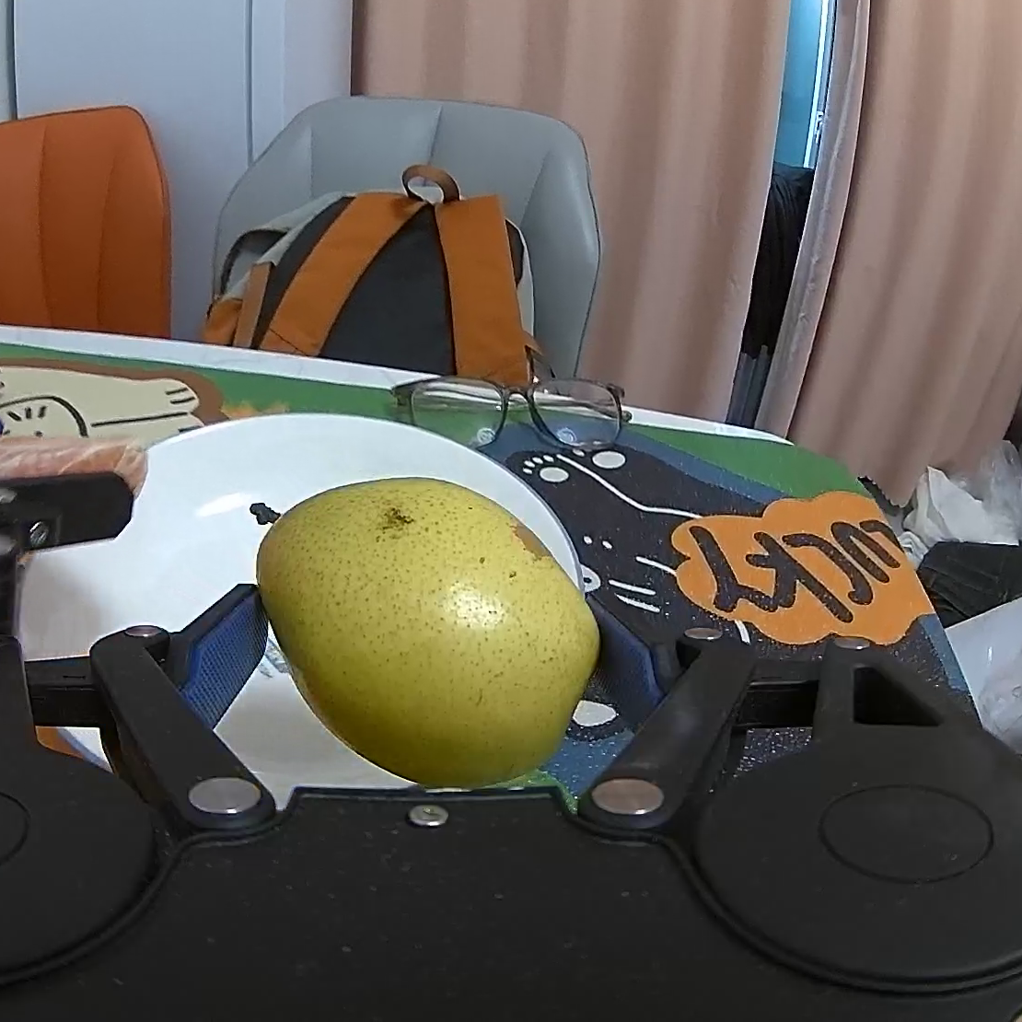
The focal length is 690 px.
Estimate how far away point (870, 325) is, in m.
1.331
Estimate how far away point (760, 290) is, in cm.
147.0
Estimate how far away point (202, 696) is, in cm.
9.9
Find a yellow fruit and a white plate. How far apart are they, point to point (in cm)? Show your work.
Yellow fruit: at (435, 637), depth: about 10.4 cm
White plate: at (190, 541), depth: about 27.6 cm
Offset in the image plane: about 10.2 cm
Depth offset = 27.6 - 10.4 = 17.2 cm
Distance = sqrt(offset in the image plane^2 + depth offset^2) = sqrt(10.2^2 + 17.2^2) = 20.0 cm
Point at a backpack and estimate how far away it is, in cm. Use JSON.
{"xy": [395, 280], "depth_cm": 68.3}
